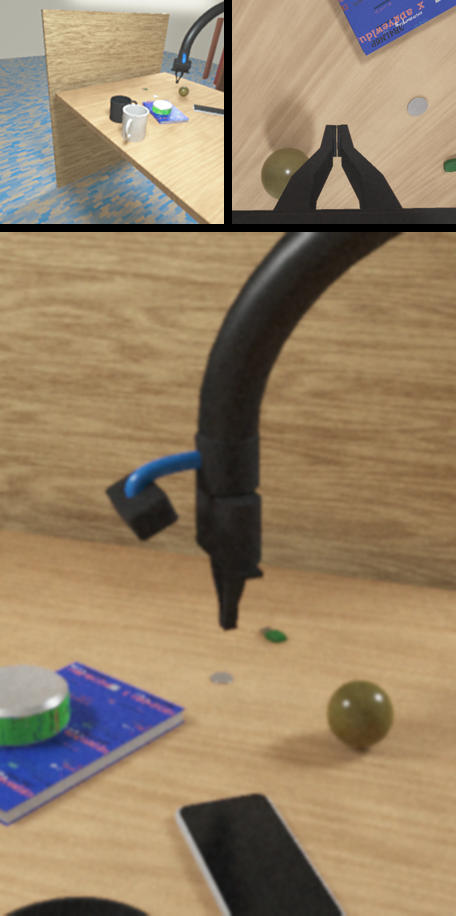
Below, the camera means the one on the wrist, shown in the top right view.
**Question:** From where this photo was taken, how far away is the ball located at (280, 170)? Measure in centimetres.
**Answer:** Roughly 20.3 centimetres from the viewpoint.

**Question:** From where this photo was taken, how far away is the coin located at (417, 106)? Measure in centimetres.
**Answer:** Roughly 23.2 centimetres from the viewpoint.

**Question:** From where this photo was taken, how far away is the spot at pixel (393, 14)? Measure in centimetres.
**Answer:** Roughly 17.5 centimetres from the viewpoint.

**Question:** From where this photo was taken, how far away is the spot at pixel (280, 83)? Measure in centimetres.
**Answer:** Roughly 20.9 centimetres from the viewpoint.

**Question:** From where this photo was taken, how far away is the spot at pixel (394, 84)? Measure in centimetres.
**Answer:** Roughly 22.0 centimetres from the viewpoint.

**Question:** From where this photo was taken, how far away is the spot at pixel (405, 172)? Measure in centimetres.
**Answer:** Roughly 28.1 centimetres from the viewpoint.

